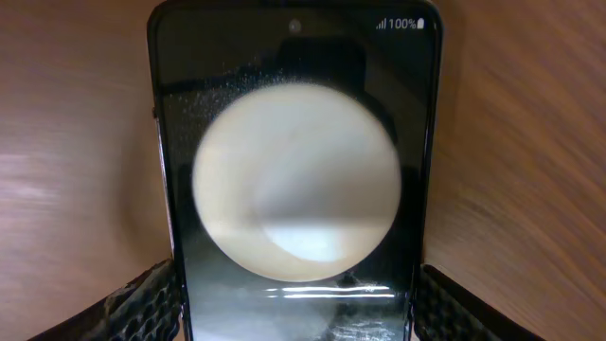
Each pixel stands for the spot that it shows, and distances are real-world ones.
Q: How distant is point 276,104 from point 591,72?
A: Approx. 3.5 inches.
Q: the depth at point 547,76?
A: Approx. 3.4 inches.
Q: From point 254,74, how far is point 253,170?
A: Approx. 0.9 inches.
Q: Distance from point 508,40 to point 556,193?
A: Approx. 1.9 inches.
